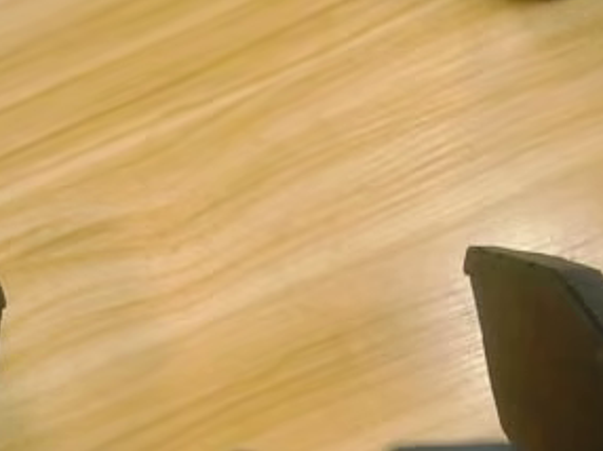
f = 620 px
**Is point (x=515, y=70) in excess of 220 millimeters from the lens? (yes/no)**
yes

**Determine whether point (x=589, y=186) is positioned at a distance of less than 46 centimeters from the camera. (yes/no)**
yes

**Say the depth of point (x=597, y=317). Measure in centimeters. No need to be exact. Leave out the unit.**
9

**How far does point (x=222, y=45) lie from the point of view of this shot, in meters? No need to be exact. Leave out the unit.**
0.30

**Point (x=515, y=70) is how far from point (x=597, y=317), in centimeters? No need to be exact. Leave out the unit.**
24

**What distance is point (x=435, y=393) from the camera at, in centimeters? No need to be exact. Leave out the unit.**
28

